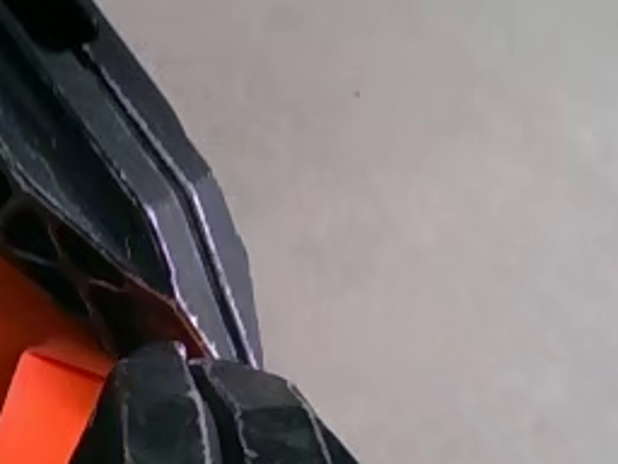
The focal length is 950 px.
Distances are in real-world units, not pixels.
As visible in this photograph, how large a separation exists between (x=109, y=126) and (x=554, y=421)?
7.7 cm

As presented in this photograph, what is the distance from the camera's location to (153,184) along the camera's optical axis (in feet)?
0.402

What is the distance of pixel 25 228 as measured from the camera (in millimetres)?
122

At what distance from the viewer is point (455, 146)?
180 mm

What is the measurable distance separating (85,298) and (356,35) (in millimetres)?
91

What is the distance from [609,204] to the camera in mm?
183

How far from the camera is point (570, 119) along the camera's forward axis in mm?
195

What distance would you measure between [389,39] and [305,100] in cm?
2.8

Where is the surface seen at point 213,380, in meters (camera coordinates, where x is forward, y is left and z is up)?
(0.087, 0.009, -0.014)

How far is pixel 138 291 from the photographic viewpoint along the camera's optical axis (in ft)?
0.397

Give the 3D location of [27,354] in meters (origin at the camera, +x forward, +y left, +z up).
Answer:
(0.126, 0.039, -0.017)

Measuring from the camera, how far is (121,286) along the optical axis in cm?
12.2

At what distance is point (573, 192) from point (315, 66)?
0.171 feet

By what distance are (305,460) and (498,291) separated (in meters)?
0.091

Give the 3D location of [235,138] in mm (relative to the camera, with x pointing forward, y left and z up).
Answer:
(165, 13, 16)

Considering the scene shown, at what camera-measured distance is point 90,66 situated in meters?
0.125

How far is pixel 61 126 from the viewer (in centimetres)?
12.0

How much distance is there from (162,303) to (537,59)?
11.4 cm
